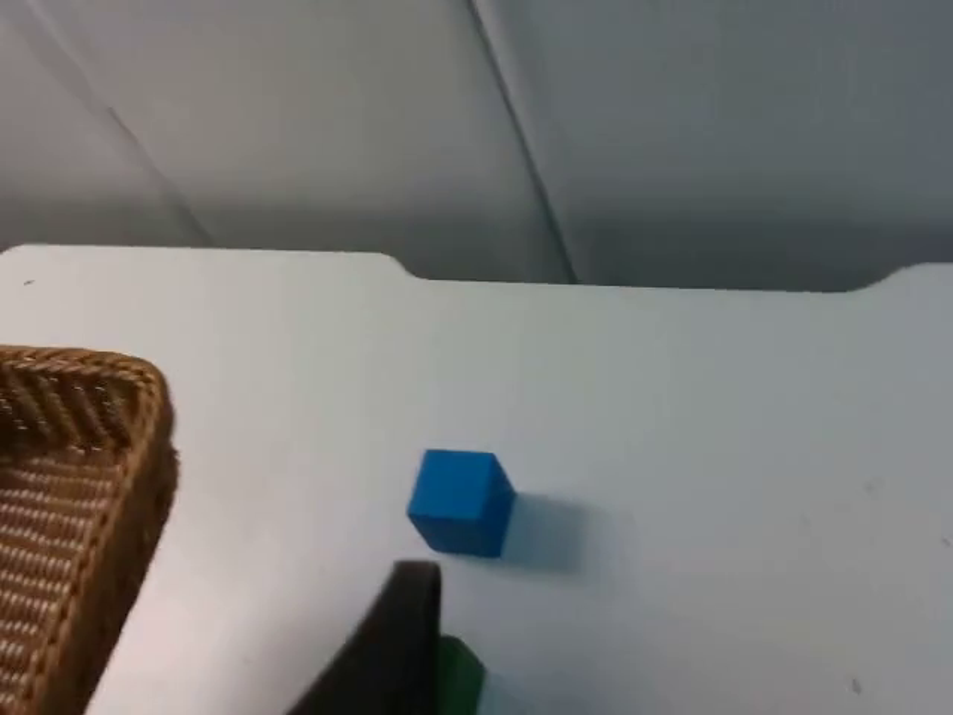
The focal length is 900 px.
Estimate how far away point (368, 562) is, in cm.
62.7
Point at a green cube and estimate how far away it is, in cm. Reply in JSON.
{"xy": [463, 675], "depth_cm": 52.4}
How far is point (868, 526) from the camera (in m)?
0.537
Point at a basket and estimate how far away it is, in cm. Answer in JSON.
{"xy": [75, 493], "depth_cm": 51.9}
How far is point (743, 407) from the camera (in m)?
0.612
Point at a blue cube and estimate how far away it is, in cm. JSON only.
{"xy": [459, 502], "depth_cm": 57.0}
